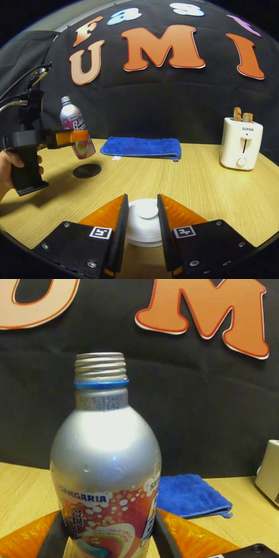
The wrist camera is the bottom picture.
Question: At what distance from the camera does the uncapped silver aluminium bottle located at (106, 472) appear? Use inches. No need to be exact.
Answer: about 3 in

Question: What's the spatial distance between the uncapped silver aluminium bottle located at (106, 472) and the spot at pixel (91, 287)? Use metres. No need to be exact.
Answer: about 0.43 m

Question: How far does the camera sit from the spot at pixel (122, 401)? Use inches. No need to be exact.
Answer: about 4 in

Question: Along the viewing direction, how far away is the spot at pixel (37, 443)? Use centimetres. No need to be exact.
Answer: about 40 cm

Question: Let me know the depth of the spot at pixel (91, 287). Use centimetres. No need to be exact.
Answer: about 33 cm

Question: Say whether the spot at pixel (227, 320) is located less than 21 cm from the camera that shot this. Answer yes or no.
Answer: no

